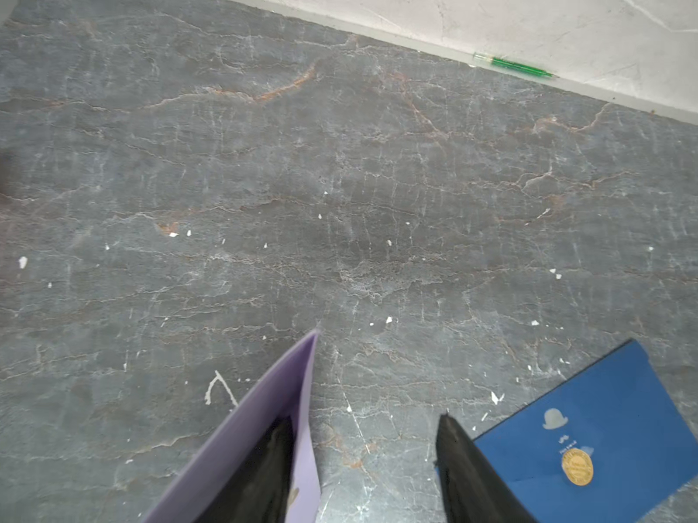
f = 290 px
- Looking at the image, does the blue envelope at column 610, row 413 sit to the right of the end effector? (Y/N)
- Y
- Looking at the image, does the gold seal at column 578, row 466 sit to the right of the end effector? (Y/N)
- Y
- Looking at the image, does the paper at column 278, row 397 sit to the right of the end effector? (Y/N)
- N
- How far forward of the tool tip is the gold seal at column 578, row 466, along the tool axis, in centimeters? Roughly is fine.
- Approximately 9 cm.
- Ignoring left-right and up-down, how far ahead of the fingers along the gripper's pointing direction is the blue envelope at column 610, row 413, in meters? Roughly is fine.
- Approximately 0.12 m.
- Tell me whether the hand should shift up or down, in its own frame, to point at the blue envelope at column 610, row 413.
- Down.
